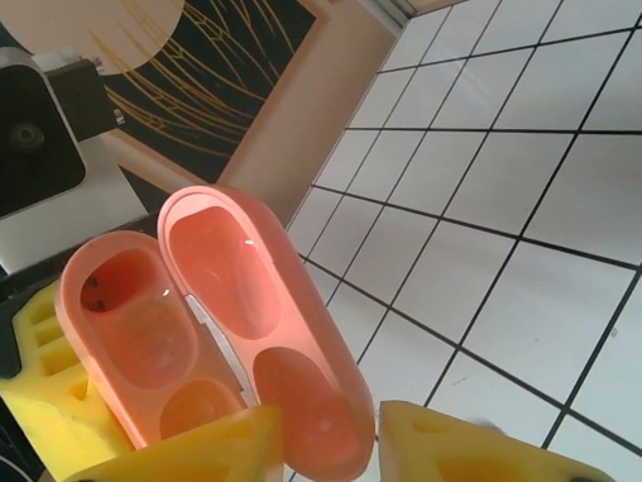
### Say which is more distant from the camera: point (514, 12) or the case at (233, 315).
point (514, 12)

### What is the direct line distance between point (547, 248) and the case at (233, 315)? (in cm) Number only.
33.9

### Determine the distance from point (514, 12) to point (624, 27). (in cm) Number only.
16.2

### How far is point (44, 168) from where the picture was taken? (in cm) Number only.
15.3

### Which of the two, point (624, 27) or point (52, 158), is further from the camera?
point (624, 27)

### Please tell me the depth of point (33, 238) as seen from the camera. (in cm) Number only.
16.8

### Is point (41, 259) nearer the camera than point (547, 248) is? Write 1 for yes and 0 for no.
1

